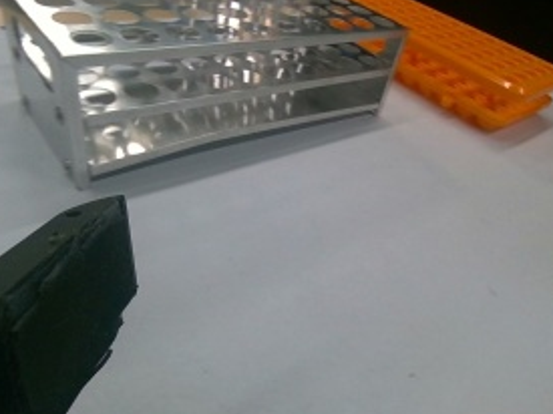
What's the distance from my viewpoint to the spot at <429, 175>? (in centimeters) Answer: approximately 30.8 centimeters
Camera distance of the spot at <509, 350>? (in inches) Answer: approximately 7.9 inches
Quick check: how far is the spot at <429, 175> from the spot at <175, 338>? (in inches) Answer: approximately 8.4 inches
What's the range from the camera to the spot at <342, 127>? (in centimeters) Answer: approximately 33.9 centimeters
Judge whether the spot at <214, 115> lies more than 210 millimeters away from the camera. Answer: yes
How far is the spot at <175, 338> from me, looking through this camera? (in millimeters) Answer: approximately 177 millimeters
